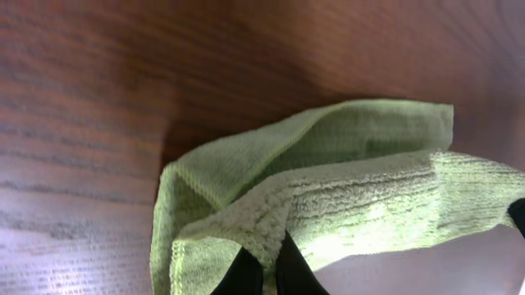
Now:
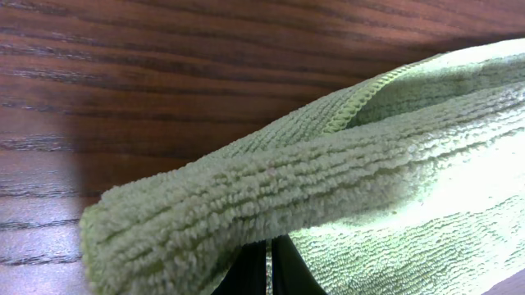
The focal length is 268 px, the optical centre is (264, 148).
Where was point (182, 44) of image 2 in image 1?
[206, 67]
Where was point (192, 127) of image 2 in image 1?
[202, 112]
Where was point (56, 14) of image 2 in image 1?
[149, 41]
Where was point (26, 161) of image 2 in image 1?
[114, 112]
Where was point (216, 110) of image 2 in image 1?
[216, 105]
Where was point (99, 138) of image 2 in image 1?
[153, 108]
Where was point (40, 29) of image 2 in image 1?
[140, 47]
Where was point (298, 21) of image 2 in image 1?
[268, 67]
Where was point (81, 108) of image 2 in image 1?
[148, 90]
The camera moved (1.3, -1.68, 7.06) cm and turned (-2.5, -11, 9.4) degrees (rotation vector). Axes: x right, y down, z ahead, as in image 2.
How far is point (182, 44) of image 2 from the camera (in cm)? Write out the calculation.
In image 1: (206, 67)
Lens distortion: small
Corrected for the turn = (206, 67) rotated by (2.5, 11, -9.4) degrees = (245, 63)
Parallax in x = 245 - 182 = 63 px
Pixels from centre = 245 - 264 = -19 px
Depth = (focal length * move right - pixels from centre * move ahead) / parallax = (268 * 1.3 - (-19) * 7.06) / 63 = (348.4 - (-134.14)) / 63 = 482.54 / 63 = 7.7 cm
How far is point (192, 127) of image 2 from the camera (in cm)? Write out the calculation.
In image 1: (202, 112)
Lens distortion: small
Corrected for the turn = (202, 112) rotated by (2.5, 11, -9.4) degrees = (248, 107)
Parallax in x = 248 - 192 = 56 px
Pixels from centre = 248 - 264 = -16 px
Depth = (focal length * move right - pixels from centre * move ahead) / parallax = (268 * 1.3 - (-16) * 7.06) / 56 = (348.4 - (-112.96)) / 56 = 461.36 / 56 = 8.2 cm
